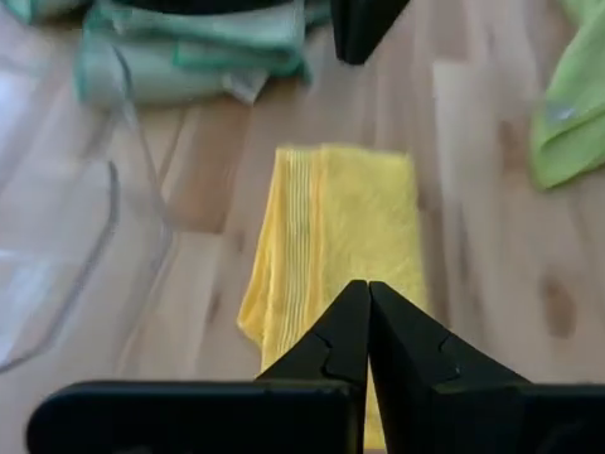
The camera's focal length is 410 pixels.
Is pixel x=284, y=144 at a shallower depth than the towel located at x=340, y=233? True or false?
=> false
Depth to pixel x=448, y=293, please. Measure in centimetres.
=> 22.6
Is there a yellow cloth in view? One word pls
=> Yes
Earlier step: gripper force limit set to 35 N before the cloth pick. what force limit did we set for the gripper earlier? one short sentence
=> The gripper force limit was set to 35 N.
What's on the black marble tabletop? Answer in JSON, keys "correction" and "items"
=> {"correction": "the tabletop is light wood-look, not black marble", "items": ["cloths", "clear see-through object"]}
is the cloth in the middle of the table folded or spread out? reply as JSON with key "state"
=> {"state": "folded"}
